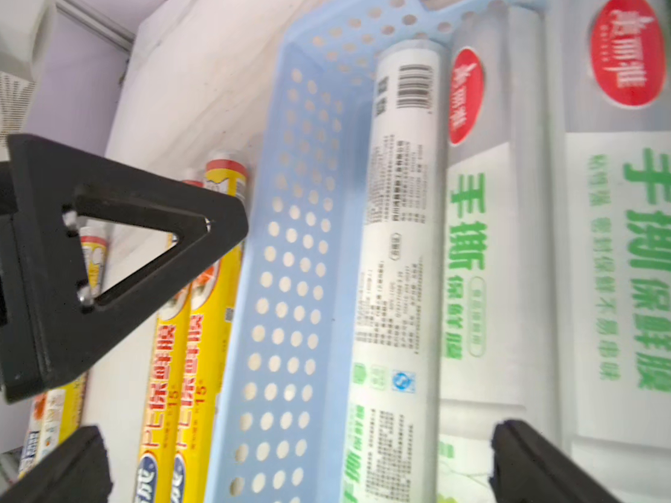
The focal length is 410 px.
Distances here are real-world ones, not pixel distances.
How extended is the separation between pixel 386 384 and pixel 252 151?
0.891ft

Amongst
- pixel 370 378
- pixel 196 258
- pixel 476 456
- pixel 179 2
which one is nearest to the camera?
pixel 196 258

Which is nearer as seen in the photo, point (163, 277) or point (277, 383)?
point (163, 277)

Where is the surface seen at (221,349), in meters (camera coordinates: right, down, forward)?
(-0.093, 0.073, 0.328)

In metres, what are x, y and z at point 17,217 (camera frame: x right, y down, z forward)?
(-0.094, -0.009, 0.111)

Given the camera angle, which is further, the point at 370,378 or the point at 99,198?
the point at 370,378

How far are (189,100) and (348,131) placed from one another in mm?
311

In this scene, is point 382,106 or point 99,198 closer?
point 99,198

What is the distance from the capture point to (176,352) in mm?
354

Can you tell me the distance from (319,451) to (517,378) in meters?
0.146

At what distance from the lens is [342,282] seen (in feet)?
0.963

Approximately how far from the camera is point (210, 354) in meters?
0.322

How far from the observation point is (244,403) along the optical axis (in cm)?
23.0

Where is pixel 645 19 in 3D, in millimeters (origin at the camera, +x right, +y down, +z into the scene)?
(130, -92, 177)

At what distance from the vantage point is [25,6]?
14.0 cm

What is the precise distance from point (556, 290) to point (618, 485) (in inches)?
2.53

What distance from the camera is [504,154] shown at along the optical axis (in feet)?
0.650

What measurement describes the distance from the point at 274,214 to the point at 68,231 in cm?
13.9

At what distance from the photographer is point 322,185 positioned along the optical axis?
0.287m

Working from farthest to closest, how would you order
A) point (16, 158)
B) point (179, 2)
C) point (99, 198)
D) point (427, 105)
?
point (179, 2), point (427, 105), point (99, 198), point (16, 158)

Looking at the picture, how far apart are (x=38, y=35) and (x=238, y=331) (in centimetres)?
16.3

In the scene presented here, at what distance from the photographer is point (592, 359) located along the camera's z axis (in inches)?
6.41

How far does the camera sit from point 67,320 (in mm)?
118
